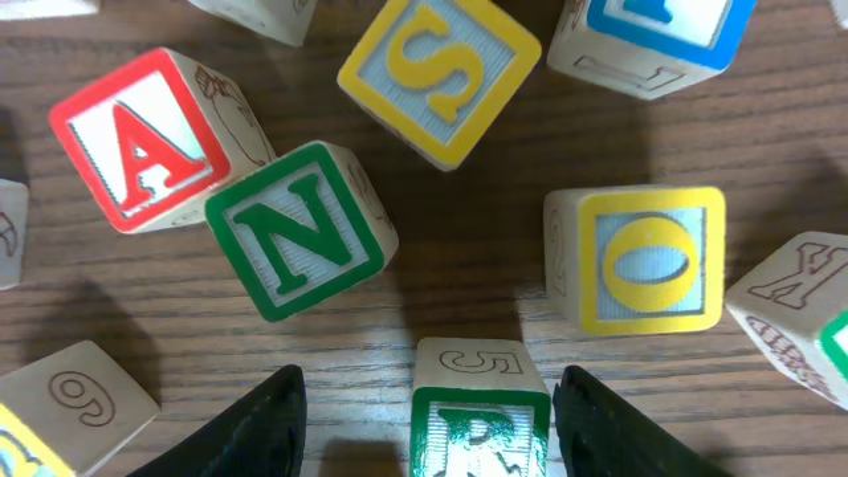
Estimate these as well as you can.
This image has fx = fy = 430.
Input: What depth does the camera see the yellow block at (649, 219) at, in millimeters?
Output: about 85 millimetres
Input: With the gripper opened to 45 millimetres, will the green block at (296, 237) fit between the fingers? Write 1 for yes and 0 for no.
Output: 1
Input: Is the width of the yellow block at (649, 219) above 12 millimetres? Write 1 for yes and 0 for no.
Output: 1
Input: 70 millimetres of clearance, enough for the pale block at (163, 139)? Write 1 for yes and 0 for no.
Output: 1
